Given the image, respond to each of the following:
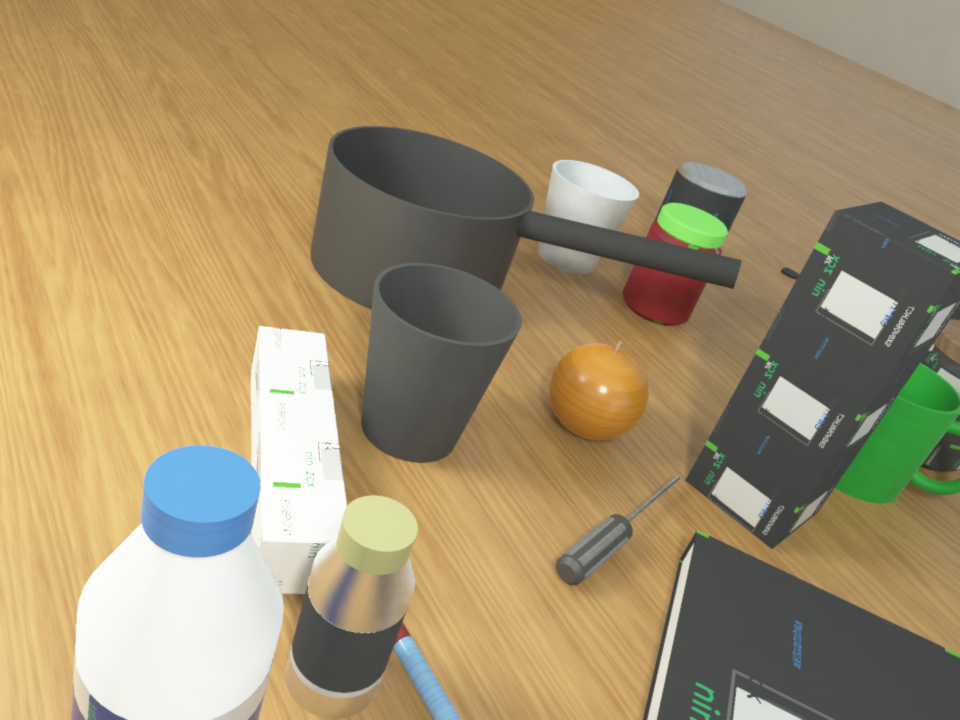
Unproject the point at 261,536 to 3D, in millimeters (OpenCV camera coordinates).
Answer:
(-102, 82, 391)

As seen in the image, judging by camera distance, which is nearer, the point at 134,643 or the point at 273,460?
the point at 134,643

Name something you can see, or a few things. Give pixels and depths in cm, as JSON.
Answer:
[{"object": "jar", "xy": [666, 289], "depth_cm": 75.6}, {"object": "box", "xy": [829, 367], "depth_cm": 49.7}]

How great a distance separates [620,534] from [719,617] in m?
0.07

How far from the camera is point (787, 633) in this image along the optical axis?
0.45 meters

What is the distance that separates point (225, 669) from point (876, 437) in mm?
515

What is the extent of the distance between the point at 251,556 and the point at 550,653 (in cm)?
23.0

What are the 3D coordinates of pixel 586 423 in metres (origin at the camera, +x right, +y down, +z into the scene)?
(0.071, 0.043, 0.562)

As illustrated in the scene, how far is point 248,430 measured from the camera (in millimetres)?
498

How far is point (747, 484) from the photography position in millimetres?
551

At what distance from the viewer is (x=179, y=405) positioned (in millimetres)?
499

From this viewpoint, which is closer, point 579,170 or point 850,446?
point 850,446

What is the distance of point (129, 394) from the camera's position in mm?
494

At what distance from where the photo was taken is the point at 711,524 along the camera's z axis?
55.2 centimetres

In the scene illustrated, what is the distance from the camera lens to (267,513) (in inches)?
15.64

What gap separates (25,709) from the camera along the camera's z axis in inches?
12.90

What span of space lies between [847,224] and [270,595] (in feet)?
1.24

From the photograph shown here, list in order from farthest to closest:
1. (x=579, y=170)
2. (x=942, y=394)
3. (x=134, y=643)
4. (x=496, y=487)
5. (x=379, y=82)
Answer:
1. (x=379, y=82)
2. (x=579, y=170)
3. (x=942, y=394)
4. (x=496, y=487)
5. (x=134, y=643)
